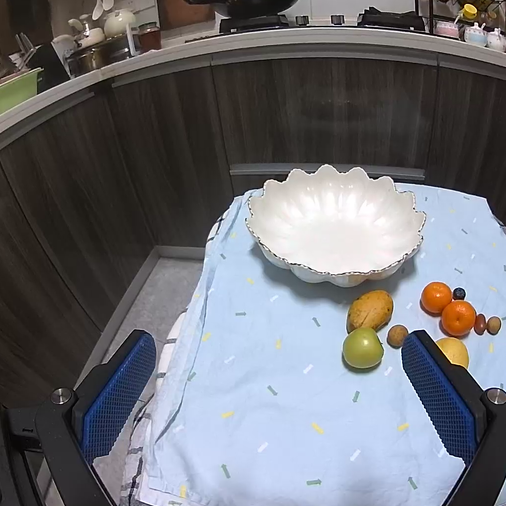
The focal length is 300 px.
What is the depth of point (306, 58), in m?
0.649
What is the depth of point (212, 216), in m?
1.039
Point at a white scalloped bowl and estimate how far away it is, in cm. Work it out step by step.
Position in the image: (346, 230)
Edge pixels: (250, 213), (421, 236)
Apparent size = √((421 - 250)² + (236 - 213)²) = 173 px
Real size ≈ 27.3 cm
Distance from the camera = focal length × real size / apparent size = 300 × 27.3 / 173 = 47.3 cm
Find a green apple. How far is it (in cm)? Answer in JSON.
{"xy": [362, 351], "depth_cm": 31.2}
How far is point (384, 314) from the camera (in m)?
0.361
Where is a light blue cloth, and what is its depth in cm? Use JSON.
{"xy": [264, 436], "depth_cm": 27.7}
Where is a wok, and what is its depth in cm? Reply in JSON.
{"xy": [275, 0], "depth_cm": 72.2}
